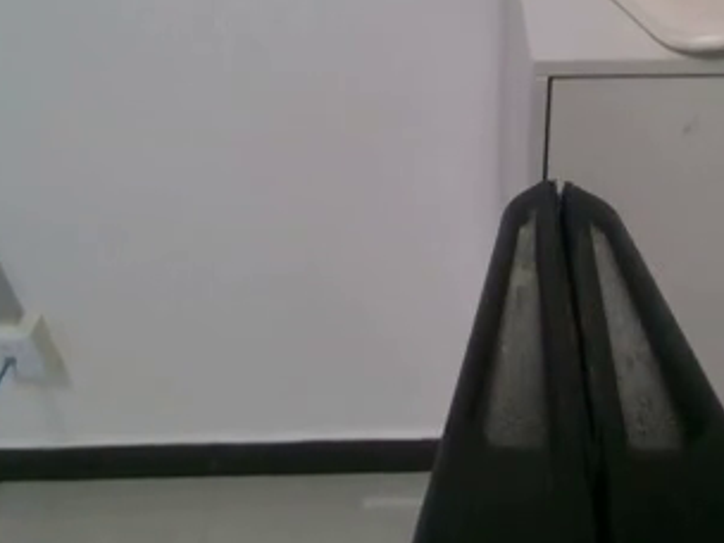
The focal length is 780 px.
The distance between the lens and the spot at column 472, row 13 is 57.4 cm.
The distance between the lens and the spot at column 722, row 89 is 34.8 cm.
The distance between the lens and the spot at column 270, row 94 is 63.3 cm.
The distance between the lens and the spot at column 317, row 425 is 88.3 cm.
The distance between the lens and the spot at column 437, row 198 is 68.0 cm.
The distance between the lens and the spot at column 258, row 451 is 89.7 cm.
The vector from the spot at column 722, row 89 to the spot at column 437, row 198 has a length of 34.9 cm.
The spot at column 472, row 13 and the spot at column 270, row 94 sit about 17.4 cm from each other.
